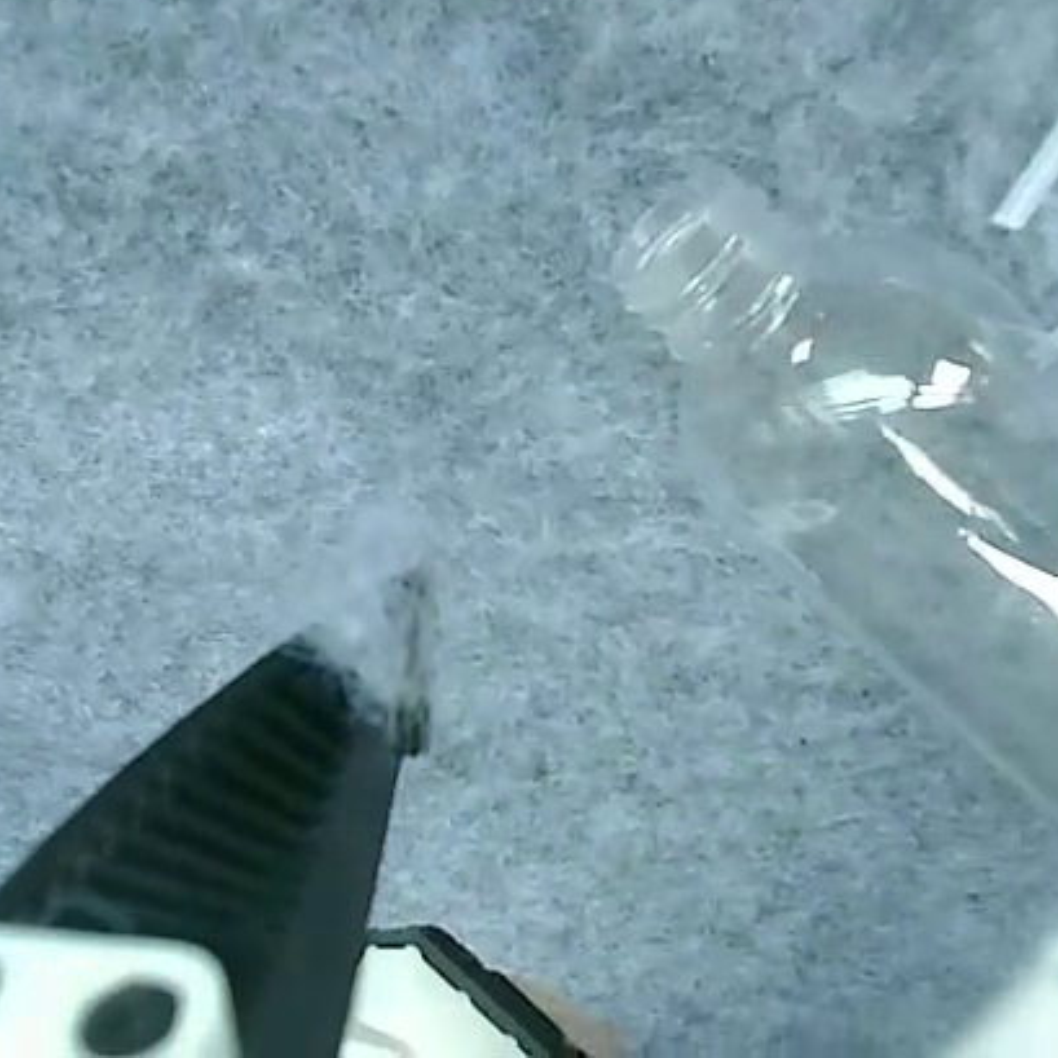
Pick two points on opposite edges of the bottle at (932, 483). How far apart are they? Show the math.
True size ≈ 4.5 cm
Edges: (829, 596), (1044, 362)
Apparent size = √((1044 - 829)² + (596 - 362)²) = 318 px
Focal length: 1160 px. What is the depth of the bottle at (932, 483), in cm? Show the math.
Distance from the camera = focal length × true size / apparent size = 1160 × 4.5 / 318 = 16.4 cm
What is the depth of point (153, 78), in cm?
14.3
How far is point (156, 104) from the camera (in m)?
0.144
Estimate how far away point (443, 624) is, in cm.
18.1
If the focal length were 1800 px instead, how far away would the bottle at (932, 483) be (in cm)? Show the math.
Distance from the camera = focal length × true size / apparent size = 1800 × 4.5 / 318 = 25.5 cm
